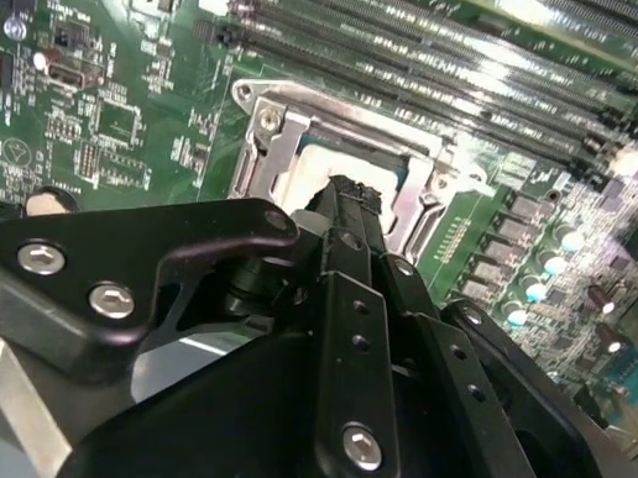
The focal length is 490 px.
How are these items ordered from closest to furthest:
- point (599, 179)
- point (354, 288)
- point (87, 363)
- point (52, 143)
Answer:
point (87, 363) < point (354, 288) < point (599, 179) < point (52, 143)

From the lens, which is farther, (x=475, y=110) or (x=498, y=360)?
(x=475, y=110)

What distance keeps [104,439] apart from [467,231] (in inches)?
6.75

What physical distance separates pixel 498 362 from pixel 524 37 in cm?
11.5

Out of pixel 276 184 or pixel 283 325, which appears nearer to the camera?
pixel 283 325

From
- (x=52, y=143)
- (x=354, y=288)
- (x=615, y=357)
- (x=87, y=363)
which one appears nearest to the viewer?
(x=87, y=363)

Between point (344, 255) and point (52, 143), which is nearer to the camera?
point (344, 255)

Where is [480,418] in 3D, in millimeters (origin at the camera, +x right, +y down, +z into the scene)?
(26, 28, 78)

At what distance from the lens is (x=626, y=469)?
8.7 cm

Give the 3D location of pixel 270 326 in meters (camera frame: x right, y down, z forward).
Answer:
(-0.011, 0.019, 0.109)

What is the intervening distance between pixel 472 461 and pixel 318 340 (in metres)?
0.03

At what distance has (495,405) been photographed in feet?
0.27

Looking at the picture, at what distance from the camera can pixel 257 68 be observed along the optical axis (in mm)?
178

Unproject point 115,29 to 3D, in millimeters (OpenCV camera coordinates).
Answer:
(-74, -76, 175)

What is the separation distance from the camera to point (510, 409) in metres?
0.10

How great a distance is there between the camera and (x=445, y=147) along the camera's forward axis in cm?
18.5

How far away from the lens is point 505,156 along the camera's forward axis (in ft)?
0.61

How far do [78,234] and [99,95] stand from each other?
0.13 m

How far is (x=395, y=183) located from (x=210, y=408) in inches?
5.36

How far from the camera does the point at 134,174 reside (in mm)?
203

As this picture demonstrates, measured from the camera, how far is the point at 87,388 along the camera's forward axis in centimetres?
6.7

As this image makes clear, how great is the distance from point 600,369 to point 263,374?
213 mm

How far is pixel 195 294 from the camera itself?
10.4 centimetres
